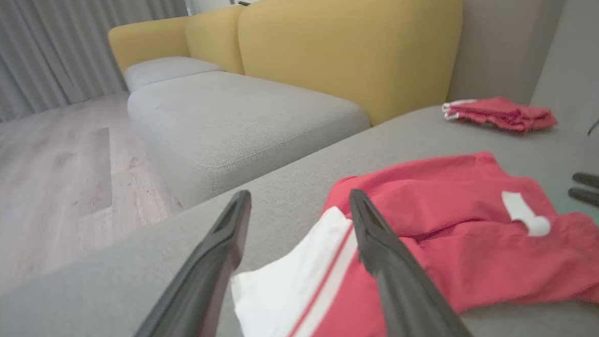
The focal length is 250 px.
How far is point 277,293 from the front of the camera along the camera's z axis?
8.15 inches

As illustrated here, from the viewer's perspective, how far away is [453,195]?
256 millimetres

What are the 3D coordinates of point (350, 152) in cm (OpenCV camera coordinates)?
(9.0, -2.7, 44.2)

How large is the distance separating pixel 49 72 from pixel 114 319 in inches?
133.49

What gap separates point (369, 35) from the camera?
0.73m

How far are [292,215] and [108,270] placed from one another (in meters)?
0.21

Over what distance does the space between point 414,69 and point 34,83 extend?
3.43 meters

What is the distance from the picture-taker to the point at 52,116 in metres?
2.24

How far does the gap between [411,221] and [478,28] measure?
2.750 feet

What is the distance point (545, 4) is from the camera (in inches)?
24.97

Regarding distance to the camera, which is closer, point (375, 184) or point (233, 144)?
point (375, 184)

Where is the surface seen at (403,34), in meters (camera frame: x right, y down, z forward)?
(0.275, -0.356, 0.663)

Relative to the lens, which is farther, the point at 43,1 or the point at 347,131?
the point at 43,1

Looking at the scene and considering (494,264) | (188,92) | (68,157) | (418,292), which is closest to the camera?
(418,292)

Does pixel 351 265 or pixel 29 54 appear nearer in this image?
pixel 351 265

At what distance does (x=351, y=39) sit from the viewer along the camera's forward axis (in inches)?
30.71

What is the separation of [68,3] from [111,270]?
334.7cm

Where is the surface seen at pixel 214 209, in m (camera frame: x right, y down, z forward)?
(-0.119, 0.058, 0.342)

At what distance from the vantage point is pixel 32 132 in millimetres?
1902

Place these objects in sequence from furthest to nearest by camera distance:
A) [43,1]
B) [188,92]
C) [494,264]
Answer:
1. [43,1]
2. [188,92]
3. [494,264]

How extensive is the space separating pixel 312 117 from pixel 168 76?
1.24m

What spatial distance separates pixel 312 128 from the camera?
651 millimetres

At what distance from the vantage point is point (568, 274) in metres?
0.19
